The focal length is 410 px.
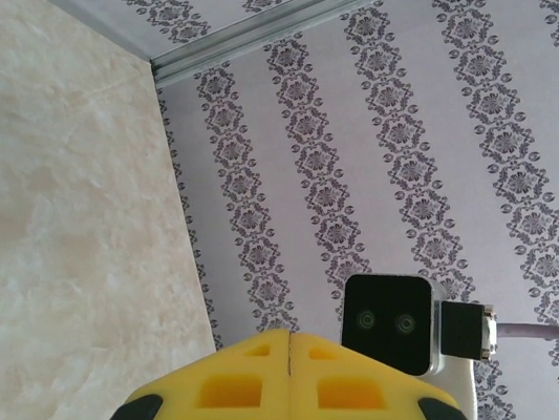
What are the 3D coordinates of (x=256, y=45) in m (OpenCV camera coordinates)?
(-0.038, -0.275, 0.687)

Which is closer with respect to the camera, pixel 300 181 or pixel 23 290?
pixel 23 290

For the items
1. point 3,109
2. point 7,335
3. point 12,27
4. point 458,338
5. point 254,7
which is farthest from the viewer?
point 254,7

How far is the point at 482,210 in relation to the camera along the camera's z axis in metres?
0.582

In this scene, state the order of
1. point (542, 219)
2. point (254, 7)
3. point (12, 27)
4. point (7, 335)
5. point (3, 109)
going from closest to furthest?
point (7, 335) < point (3, 109) < point (12, 27) < point (542, 219) < point (254, 7)

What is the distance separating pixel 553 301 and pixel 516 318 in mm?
52

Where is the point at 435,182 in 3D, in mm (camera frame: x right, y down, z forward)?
(230, -41, 602)

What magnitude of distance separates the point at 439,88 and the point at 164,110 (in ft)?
1.520

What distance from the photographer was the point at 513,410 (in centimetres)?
56.2

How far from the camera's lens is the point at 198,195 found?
70.7cm

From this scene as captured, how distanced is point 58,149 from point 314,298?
1.350ft

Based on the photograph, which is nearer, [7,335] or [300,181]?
[7,335]

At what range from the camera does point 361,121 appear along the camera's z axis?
63.7 cm

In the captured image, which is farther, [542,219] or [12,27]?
[542,219]

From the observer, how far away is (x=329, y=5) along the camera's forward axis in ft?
2.112

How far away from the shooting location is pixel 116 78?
1.806 ft

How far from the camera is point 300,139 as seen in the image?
664 millimetres

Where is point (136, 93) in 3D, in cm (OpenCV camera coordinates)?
(-20.4, -16.6, 59.0)

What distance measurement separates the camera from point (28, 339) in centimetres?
32.8

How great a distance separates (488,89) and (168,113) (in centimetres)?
52.1

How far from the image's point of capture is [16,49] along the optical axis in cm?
39.6

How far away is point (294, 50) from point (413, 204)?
31.4cm
